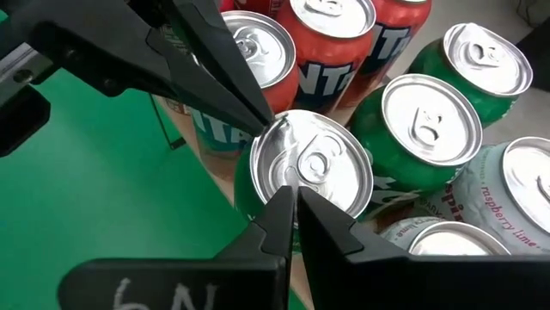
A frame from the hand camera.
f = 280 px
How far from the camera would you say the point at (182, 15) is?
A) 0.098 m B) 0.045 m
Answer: A
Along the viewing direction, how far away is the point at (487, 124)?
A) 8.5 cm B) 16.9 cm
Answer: B
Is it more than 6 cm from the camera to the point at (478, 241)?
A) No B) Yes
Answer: B
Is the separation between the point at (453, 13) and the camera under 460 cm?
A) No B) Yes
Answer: B
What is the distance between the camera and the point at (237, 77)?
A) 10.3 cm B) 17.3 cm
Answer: A
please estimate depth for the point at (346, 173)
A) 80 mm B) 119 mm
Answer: B
